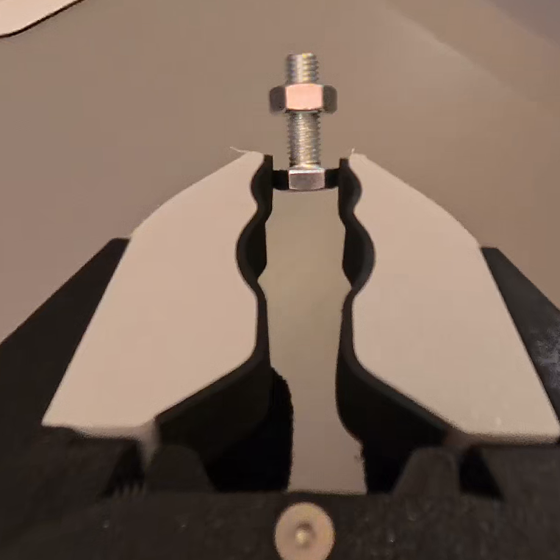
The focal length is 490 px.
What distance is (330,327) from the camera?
31.3cm

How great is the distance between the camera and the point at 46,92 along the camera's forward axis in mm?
330

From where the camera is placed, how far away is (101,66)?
1.120ft

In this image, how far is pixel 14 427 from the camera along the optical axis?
0.069 metres

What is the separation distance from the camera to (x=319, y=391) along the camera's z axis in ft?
0.990

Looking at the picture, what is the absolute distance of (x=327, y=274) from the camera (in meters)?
0.323

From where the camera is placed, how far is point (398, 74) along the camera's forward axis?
38.1cm

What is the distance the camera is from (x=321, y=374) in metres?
0.304

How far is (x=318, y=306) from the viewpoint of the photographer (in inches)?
12.42
